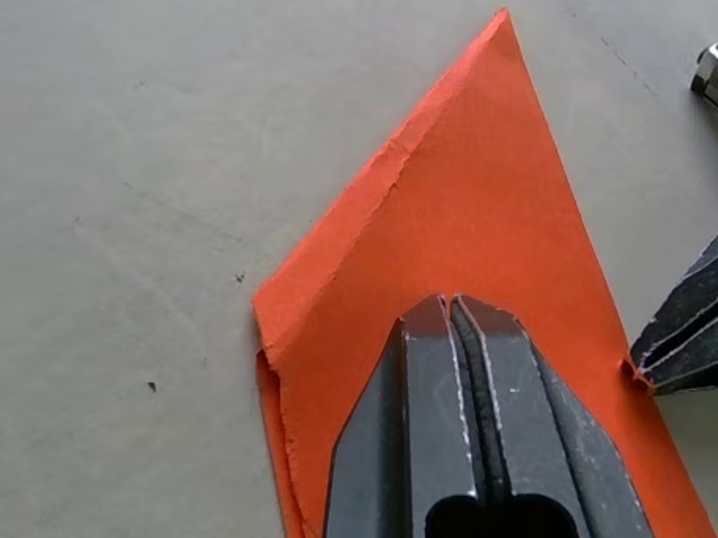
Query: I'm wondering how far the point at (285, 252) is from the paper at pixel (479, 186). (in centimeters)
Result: 4.3 cm
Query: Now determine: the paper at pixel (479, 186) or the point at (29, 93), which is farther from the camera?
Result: the paper at pixel (479, 186)
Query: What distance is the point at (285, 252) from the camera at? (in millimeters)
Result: 101 mm
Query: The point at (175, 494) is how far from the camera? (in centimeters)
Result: 8.1 cm
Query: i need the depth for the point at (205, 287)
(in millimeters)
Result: 94 mm
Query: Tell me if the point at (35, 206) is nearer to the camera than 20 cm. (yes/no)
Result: yes
